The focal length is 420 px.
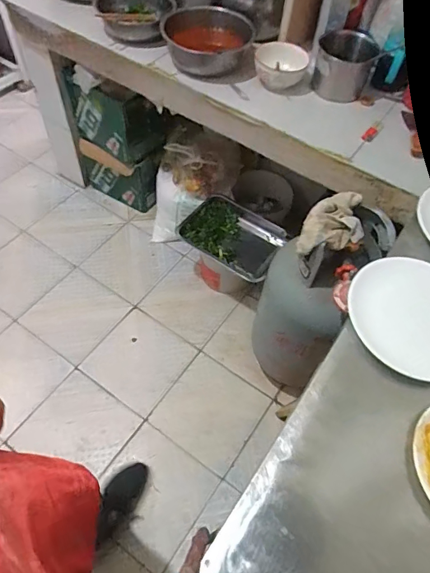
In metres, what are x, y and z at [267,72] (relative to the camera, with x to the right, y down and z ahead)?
(0.133, -0.540, 1.065)

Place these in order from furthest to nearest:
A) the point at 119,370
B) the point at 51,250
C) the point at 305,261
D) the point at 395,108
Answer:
1. the point at 51,250
2. the point at 119,370
3. the point at 395,108
4. the point at 305,261

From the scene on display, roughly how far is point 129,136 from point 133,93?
0.851 ft

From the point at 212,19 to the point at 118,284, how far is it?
0.950 metres

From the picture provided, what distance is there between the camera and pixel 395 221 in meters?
1.000

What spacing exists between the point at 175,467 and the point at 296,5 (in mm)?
1344

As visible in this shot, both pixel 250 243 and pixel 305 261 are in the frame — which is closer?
pixel 305 261

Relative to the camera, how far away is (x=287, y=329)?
3.674 feet

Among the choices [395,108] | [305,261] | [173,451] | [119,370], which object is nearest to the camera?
[305,261]

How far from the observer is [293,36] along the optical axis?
119.3 cm

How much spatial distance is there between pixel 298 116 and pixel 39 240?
3.818 feet

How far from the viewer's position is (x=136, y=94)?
4.149 ft

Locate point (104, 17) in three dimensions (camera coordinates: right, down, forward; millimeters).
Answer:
(-292, -716, 1123)

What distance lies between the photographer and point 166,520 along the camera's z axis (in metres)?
1.209

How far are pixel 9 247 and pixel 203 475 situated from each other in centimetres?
117.0

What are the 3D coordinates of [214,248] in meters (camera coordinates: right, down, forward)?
(-0.003, -0.131, 1.449)

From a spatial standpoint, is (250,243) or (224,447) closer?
(224,447)

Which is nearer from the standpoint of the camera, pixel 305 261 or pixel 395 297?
pixel 395 297

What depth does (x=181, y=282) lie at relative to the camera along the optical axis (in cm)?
164.1

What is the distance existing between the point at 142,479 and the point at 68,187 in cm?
128.3

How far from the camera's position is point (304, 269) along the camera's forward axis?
39.00 inches

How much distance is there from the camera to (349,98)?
1.068 metres

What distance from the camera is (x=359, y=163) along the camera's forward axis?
0.977 metres
